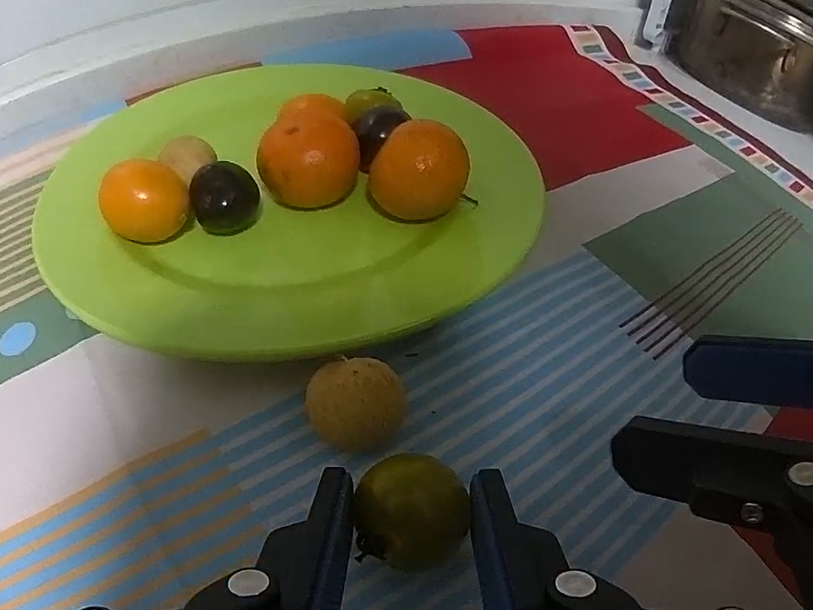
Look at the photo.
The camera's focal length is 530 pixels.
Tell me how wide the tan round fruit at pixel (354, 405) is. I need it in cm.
2.7 centimeters

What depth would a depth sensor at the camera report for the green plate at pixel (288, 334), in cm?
15.2 centimeters

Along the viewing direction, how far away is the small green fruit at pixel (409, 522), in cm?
11.2 centimeters

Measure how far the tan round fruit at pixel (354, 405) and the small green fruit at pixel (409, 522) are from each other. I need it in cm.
3.6 centimeters

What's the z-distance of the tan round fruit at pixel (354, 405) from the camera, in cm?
13.5 centimeters

